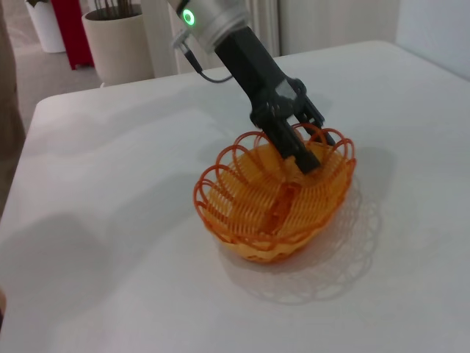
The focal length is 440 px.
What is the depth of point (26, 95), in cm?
213.6
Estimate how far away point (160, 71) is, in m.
1.853
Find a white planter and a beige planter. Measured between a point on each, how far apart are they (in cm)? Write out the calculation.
White planter: at (42, 15), depth ≈ 242.5 cm
Beige planter: at (118, 43), depth ≈ 181.1 cm
Gap in the image plane ≈ 66.4 cm
Depth gap = 242.5 - 181.1 = 61.4 cm
Distance = √(gap in the image plane² + depth gap²) = √(66.4² + 61.4²) = 90.4 cm
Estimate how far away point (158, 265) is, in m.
0.353
